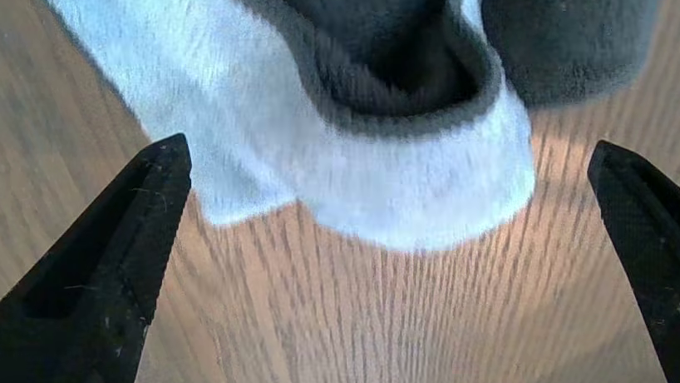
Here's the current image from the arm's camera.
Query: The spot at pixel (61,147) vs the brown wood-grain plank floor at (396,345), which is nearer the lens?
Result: The nearer one is the spot at pixel (61,147).
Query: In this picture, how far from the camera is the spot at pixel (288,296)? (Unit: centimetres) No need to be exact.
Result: 27 centimetres or so.
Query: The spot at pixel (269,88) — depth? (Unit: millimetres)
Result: It's 120 millimetres away.
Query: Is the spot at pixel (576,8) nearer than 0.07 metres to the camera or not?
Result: No.
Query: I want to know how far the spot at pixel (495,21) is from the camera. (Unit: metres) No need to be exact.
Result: 0.15 metres.
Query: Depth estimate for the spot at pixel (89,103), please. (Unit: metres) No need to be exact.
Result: The camera is 0.20 metres from the spot at pixel (89,103).
